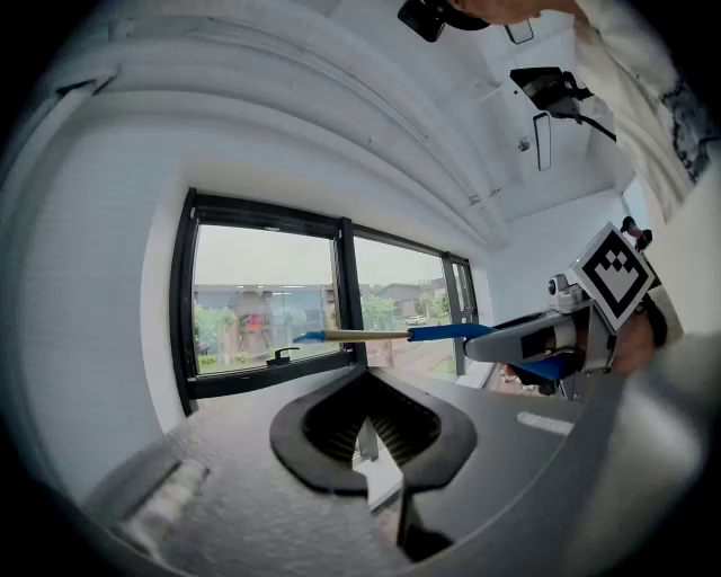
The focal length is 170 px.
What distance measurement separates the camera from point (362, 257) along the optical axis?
1.207 metres

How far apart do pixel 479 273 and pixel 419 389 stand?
121.61 inches

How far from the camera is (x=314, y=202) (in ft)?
2.891

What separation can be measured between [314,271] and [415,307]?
3.178 ft

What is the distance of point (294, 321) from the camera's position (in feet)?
2.867

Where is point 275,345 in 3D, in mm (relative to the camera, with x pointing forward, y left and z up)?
(786, 438, -306)

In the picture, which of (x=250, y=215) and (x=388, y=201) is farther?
(x=388, y=201)

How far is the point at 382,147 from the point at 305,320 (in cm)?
101.0

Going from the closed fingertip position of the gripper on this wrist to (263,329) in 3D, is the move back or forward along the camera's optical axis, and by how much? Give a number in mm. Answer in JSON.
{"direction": "forward", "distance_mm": 657}

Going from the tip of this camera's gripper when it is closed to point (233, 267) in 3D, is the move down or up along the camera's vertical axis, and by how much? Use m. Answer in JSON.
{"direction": "up", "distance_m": 0.142}

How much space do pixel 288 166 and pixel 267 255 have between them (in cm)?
46.6

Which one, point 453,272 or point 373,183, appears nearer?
point 373,183

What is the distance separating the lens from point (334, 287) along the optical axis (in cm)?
102.4

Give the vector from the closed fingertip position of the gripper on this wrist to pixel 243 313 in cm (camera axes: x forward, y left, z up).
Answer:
(61.6, 58.0, -8.5)

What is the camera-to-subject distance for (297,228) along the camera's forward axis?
87.7cm

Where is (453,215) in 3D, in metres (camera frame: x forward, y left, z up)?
(1.410, -0.855, 0.650)

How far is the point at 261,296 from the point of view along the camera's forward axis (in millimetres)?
795

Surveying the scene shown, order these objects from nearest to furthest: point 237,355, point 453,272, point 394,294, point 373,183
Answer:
point 237,355 → point 373,183 → point 394,294 → point 453,272

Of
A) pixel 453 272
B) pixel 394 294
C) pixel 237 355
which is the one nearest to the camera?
pixel 237 355

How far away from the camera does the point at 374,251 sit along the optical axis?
130.9 centimetres

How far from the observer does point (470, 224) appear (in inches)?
65.51

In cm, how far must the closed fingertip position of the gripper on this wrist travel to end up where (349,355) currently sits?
89.7

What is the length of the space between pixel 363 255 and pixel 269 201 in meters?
0.700

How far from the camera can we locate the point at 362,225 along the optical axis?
3.980 feet

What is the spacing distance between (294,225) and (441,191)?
1.052 meters

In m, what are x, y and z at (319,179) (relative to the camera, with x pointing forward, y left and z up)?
(0.729, 0.203, 0.508)

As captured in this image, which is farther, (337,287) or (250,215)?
(337,287)
